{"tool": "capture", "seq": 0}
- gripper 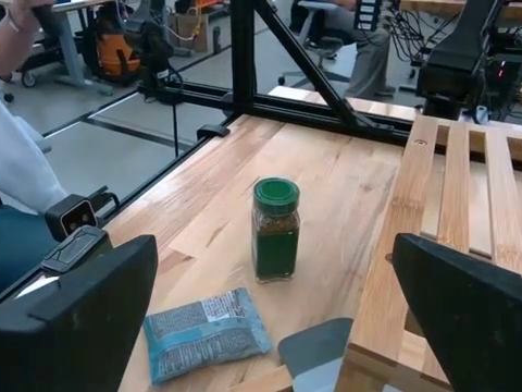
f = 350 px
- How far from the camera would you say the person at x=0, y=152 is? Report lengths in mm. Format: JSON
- {"result_mm": 640}
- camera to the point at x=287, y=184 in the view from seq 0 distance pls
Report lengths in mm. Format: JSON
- {"result_mm": 344}
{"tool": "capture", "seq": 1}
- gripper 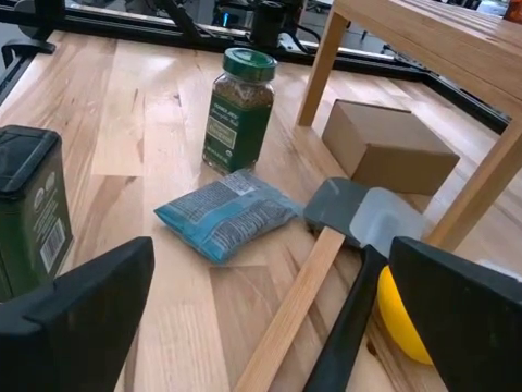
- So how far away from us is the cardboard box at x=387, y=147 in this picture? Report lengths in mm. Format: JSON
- {"result_mm": 345}
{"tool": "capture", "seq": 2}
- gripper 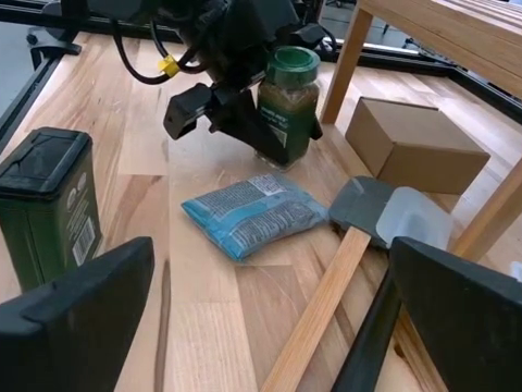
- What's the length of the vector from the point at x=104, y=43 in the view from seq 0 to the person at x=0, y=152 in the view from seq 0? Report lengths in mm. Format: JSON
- {"result_mm": 2584}
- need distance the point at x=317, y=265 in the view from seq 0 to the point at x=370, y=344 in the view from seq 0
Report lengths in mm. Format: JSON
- {"result_mm": 261}
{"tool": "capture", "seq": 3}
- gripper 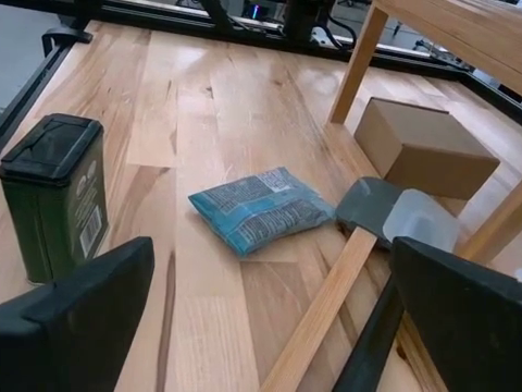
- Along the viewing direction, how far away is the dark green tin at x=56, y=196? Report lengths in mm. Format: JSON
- {"result_mm": 160}
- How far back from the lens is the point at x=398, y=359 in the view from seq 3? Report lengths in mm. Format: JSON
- {"result_mm": 218}
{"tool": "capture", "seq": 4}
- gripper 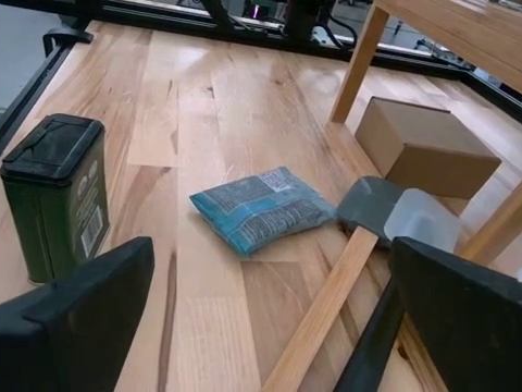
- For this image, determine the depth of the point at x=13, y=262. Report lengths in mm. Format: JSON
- {"result_mm": 202}
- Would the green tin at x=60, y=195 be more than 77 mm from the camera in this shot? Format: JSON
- {"result": true}
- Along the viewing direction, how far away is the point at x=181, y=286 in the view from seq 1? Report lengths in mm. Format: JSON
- {"result_mm": 225}
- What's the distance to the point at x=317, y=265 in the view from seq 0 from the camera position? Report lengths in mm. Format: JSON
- {"result_mm": 404}
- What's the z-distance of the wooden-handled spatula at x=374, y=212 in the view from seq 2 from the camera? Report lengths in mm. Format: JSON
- {"result_mm": 290}
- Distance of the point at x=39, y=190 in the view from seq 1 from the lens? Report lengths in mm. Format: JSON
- {"result_mm": 174}
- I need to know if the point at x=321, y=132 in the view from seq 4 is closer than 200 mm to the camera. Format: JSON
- {"result": false}
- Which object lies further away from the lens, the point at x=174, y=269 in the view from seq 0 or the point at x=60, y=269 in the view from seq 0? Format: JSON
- {"result": "point at x=174, y=269 in the view from seq 0"}
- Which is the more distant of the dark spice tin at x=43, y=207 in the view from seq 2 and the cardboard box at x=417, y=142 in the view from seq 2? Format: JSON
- {"result": "cardboard box"}
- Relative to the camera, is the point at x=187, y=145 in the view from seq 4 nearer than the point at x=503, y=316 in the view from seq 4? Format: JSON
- {"result": false}
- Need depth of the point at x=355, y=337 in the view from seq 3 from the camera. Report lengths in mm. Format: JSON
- {"result_mm": 222}
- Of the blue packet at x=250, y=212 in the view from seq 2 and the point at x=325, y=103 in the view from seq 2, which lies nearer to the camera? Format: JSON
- {"result": "blue packet at x=250, y=212 in the view from seq 2"}
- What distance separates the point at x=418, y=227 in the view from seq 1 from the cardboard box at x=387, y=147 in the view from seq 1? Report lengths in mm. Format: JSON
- {"result_mm": 82}
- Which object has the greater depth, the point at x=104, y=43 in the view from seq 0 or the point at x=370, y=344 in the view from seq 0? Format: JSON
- {"result": "point at x=104, y=43 in the view from seq 0"}
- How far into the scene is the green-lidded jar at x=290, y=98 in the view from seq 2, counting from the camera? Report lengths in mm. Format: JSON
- {"result_mm": 287}
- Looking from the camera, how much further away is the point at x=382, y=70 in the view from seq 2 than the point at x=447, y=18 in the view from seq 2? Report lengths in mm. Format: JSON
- {"result_mm": 445}
